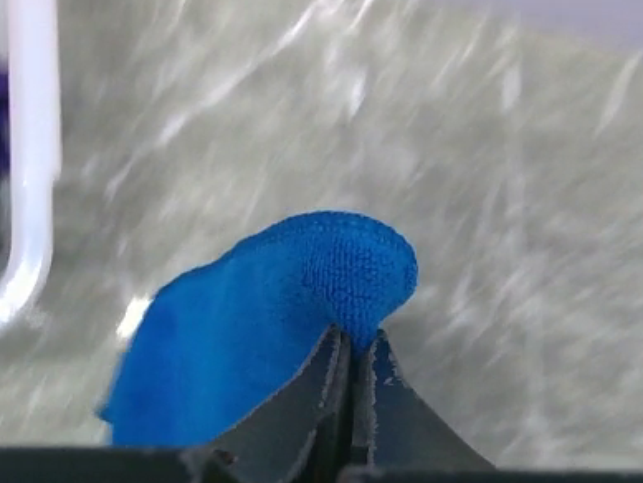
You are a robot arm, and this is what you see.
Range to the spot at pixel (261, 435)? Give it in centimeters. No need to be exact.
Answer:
8 cm
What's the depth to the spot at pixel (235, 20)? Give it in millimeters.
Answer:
386 mm
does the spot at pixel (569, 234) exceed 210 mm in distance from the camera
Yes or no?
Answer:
yes
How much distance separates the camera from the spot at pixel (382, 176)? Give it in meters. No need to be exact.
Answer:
0.38 m
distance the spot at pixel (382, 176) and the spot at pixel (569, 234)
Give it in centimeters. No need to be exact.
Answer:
12 cm
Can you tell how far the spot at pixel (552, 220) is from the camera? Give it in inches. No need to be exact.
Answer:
16 in
